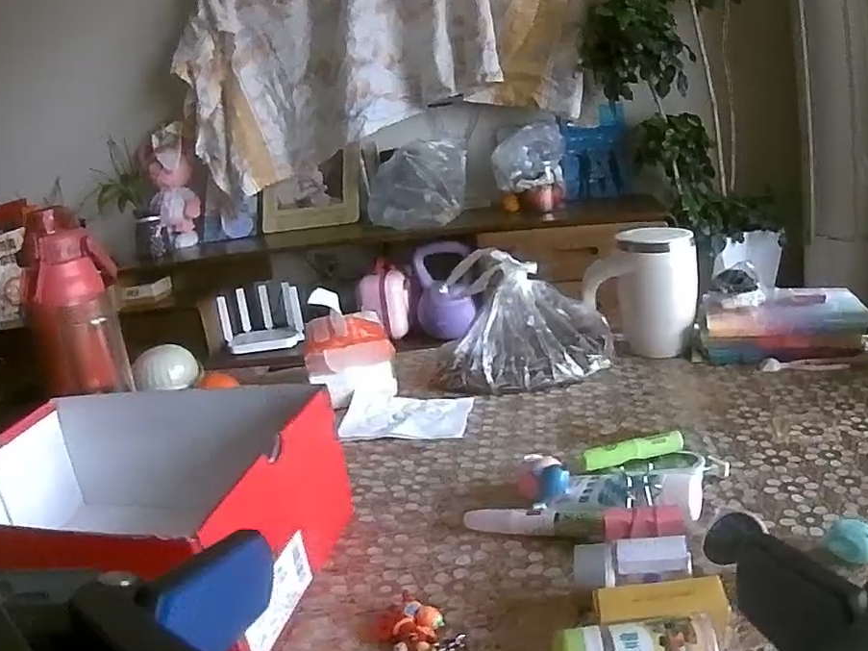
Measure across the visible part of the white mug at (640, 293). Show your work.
Actual span ≈ 14.3 cm
Opposite edges: (640, 228), (640, 355)
Apparent span = 355 - 228 = 127 px
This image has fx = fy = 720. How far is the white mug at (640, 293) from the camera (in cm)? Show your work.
Depth = focal length · actual span / apparent span = 720 · 14.3 / 127 = 81.1 cm
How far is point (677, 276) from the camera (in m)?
0.769
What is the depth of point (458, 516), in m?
0.528
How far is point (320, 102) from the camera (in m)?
1.979
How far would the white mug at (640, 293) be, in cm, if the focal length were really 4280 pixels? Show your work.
Depth = focal length · actual span / apparent span = 4280 · 14.3 / 127 = 481.9 cm
